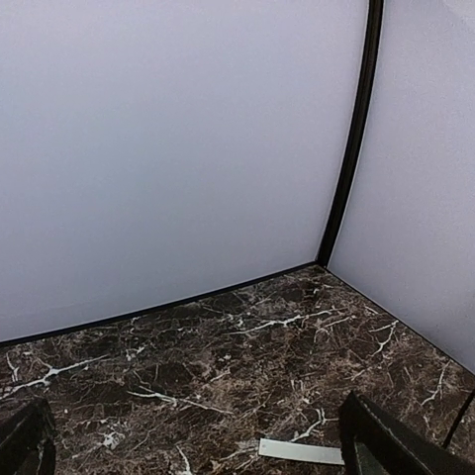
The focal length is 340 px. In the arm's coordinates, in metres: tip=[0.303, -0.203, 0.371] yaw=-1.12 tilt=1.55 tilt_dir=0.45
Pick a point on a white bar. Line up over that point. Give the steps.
White bar: at (276, 449)
Going straight down, the gripper lands: below the image
Offset right in the image ≈ 0.159 m
Offset up in the image ≈ 0.187 m
Image right, in the arm's axes = (cos(yaw), sin(yaw)) = (cos(-1.12), sin(-1.12)) = (0.436, -0.900)
Image up, in the arm's axes = (-sin(yaw), cos(yaw)) = (0.900, 0.436)
Move = offset right * image right + offset up * image up = 0.159 * (0.436, -0.900) + 0.187 * (0.900, 0.436) = (0.238, -0.062) m
New position = tip + move = (0.303, -0.203) + (0.238, -0.062) = (0.541, -0.265) m
Length of the move = sqrt(0.238^2 + (-0.062)^2) = 0.246 m
Lined up to begin with (within 0.02 m)? 0.246 >= 0.02, so no
